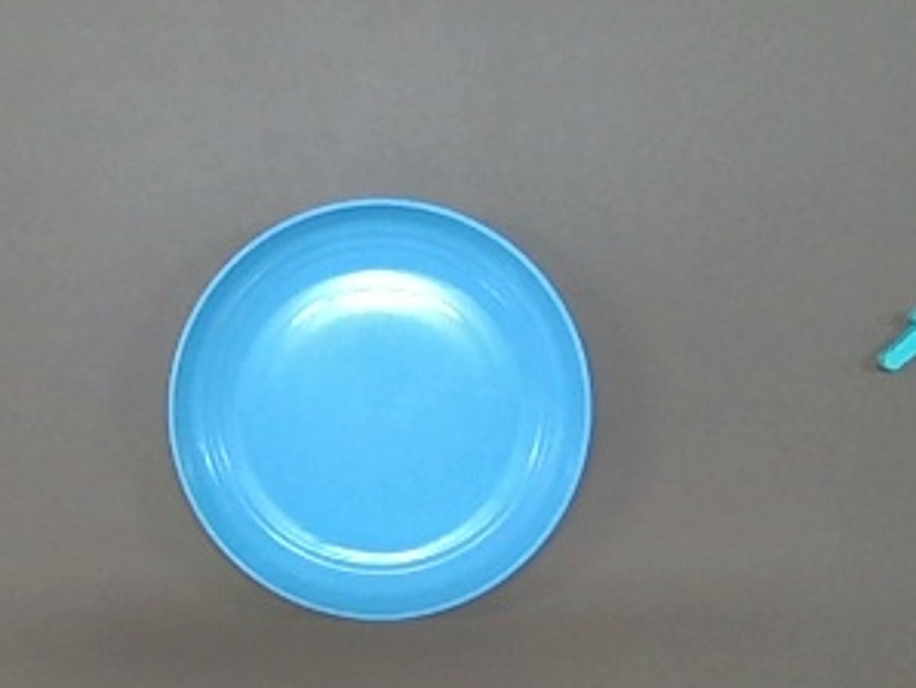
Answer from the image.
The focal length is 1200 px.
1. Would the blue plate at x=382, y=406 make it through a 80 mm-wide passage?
No
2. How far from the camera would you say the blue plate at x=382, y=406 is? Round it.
0.57 m
